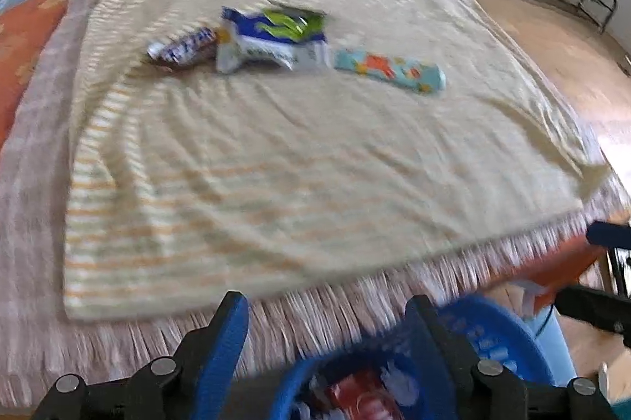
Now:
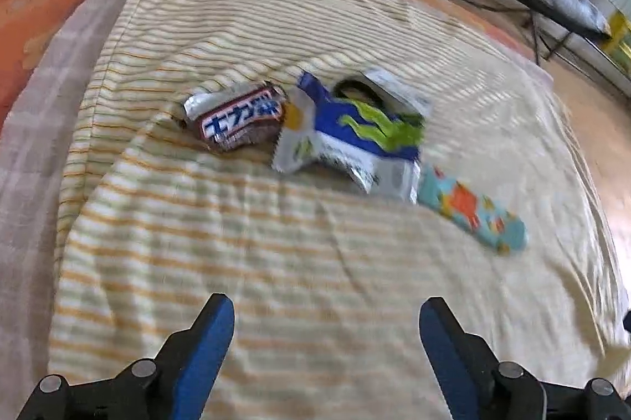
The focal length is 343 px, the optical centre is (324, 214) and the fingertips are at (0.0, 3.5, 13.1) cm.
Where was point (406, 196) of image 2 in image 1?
[322, 64]
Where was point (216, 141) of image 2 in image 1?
[174, 62]
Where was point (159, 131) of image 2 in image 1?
[134, 72]
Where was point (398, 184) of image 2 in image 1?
[313, 57]
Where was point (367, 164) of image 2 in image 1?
[285, 50]
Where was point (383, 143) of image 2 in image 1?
[294, 37]
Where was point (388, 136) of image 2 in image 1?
[297, 32]
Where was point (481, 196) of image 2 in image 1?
[392, 57]
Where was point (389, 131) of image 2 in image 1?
[297, 28]
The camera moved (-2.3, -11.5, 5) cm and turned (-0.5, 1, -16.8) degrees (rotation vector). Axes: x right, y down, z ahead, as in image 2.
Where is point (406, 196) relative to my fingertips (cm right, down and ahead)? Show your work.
Same point in image 1: (322, 64)
Lens distortion: too large to triangulate
Depth ≈ 22.4 cm
Right of the camera = (x - centre x) × depth / focal length = (406 - 324) × 22.4 / 343 = 5.4 cm
Down from the camera = (y - centre y) × depth / focal length = (196 - 214) × 22.4 / 343 = -1.2 cm
Offset = (right, down, depth) - fingertips = (5.4, -1.2, 22.4) - (0.0, 3.5, 13.1) = (5.4, -4.7, 9.3) cm
Would closing now pinch that exact spot? no
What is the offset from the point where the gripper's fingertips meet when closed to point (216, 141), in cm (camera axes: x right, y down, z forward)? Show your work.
Same point in image 1: (174, 62)
Lens distortion: too large to triangulate
Depth ≈ 19.2 cm
Right of the camera ≈ -6.4 cm
Down from the camera ≈ -4.3 cm
Offset = (right, down, depth) - fingertips = (-6.4, -4.3, 19.2) - (0.0, 3.5, 13.1) = (-6.4, -7.8, 6.1) cm
Would closing now pinch that exact spot? no
